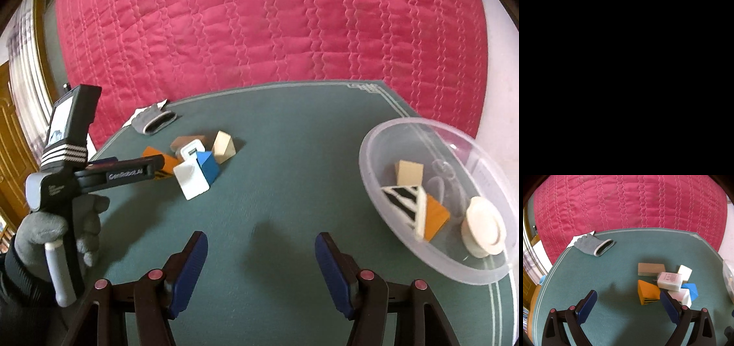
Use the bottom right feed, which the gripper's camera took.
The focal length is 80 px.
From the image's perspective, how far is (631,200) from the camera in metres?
0.29

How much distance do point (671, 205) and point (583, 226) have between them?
0.49 m

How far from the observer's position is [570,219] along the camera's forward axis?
1.028 ft

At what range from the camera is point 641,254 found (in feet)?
0.75

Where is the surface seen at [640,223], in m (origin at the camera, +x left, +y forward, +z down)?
(-0.061, 0.374, -0.229)

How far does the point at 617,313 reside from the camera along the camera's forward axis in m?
0.12

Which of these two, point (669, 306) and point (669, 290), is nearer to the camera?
point (669, 306)

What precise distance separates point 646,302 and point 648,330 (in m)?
0.05

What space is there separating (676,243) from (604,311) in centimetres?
31.4

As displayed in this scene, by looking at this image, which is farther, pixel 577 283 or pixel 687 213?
pixel 687 213

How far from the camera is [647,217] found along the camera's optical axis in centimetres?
35.2

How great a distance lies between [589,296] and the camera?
0.290 ft

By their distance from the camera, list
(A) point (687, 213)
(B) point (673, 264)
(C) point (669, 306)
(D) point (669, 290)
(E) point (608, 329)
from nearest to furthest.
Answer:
(C) point (669, 306) → (E) point (608, 329) → (D) point (669, 290) → (B) point (673, 264) → (A) point (687, 213)

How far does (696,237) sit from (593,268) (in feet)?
1.69

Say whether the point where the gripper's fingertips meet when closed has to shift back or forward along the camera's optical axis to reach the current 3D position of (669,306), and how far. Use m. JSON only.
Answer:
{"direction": "back", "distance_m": 0.054}

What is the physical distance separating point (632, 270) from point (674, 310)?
137mm

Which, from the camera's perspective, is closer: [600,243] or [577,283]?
[577,283]

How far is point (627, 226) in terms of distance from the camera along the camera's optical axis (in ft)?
1.26

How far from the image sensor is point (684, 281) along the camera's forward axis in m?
0.14

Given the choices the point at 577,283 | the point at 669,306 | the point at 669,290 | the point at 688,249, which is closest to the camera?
the point at 669,306

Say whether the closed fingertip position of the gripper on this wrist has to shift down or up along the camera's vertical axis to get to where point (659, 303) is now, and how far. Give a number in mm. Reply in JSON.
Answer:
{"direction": "down", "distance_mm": 31}

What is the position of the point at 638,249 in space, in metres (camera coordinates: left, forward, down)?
(-0.031, 0.247, -0.057)

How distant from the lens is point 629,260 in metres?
0.21

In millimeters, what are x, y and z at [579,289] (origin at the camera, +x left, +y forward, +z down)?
(116, 158, 51)

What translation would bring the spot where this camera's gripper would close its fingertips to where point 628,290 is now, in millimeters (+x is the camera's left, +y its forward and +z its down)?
(0, 23, 9)

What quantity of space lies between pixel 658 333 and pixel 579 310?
0.12 metres

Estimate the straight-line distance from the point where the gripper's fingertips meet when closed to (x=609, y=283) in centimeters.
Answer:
5.7
